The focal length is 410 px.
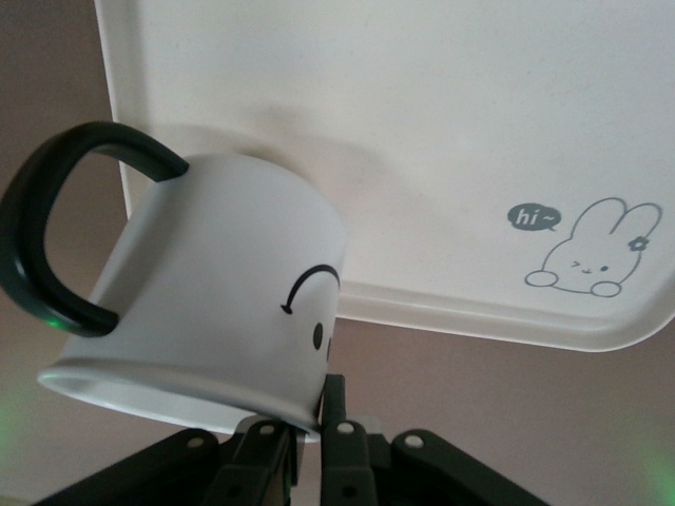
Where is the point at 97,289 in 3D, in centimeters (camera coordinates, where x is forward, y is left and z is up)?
(11.5, 6.9, -0.9)

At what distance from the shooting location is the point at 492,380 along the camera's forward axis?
295mm

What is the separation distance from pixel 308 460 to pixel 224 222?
1.011 feet

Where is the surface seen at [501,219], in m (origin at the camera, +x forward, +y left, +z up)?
(0.211, -0.083, 0.020)

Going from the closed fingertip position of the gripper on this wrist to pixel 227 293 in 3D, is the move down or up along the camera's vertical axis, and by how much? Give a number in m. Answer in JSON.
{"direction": "up", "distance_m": 0.052}

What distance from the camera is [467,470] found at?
0.098 metres

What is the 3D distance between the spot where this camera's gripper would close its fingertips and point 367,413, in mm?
174

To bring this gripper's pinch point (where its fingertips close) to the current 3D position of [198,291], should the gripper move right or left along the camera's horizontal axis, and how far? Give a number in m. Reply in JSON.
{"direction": "left", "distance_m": 0.028}

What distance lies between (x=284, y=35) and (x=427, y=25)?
5.6 centimetres

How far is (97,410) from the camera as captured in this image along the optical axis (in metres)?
0.329

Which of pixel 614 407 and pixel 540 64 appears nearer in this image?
pixel 540 64

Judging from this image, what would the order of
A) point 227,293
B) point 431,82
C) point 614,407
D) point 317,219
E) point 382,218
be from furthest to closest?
point 614,407, point 382,218, point 431,82, point 317,219, point 227,293

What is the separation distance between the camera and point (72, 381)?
117 millimetres

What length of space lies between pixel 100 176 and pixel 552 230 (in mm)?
233

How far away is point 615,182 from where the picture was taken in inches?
7.77

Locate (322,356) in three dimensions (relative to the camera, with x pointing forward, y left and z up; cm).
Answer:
(13.5, 0.6, -3.3)

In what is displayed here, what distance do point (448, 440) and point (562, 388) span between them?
0.341ft

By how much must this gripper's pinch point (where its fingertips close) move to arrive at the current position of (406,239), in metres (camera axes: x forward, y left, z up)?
(0.056, -0.046, 0.072)

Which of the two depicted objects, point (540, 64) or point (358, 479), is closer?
point (358, 479)

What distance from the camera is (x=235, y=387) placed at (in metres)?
0.105

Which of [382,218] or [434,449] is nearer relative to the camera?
[434,449]

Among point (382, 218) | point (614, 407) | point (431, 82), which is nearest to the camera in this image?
point (431, 82)

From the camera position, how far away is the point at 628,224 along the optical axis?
211 millimetres

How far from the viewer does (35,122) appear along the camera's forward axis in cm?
18.5

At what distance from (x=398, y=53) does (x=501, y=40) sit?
4.1 cm

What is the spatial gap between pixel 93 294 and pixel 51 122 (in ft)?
0.389

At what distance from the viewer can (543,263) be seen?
22.8cm
